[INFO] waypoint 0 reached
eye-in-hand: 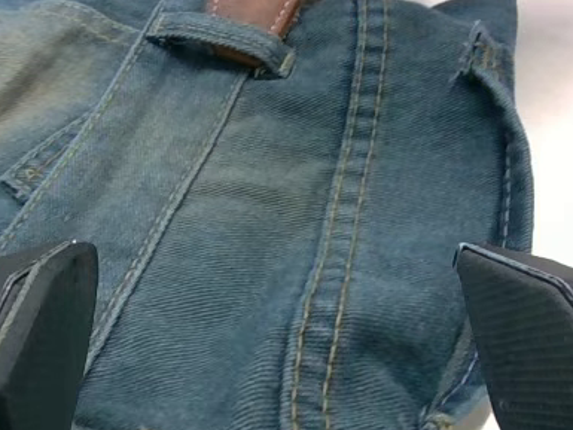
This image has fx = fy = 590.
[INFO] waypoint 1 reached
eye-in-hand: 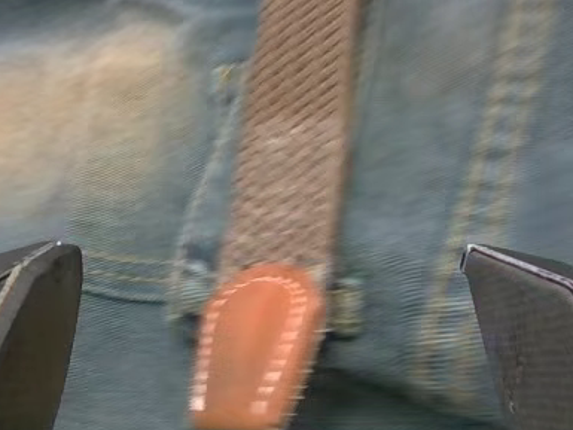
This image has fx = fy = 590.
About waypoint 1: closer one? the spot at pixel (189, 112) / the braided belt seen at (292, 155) The braided belt seen at (292, 155) is in front.
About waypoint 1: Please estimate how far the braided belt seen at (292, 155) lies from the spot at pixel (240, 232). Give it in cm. Best guess: 2.3 centimetres.
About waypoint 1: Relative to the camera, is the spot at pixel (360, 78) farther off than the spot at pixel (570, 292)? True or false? true
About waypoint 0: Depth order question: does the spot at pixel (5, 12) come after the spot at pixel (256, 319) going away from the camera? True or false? true
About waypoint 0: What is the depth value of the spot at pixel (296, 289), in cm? I'd say 14.4 centimetres.
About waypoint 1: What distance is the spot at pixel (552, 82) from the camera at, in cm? Somewhere near 14.7 centimetres.
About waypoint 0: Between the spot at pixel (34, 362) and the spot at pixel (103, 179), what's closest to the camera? That's the spot at pixel (34, 362).
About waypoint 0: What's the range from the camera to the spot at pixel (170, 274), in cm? Somewhere near 14.5 centimetres.
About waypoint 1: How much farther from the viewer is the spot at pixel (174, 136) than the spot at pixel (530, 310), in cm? Depth difference is 9.7 centimetres.
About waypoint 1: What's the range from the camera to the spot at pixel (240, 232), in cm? It's about 13.6 centimetres away.
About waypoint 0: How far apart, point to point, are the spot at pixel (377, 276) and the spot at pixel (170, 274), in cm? Somewhere around 5.1 centimetres.
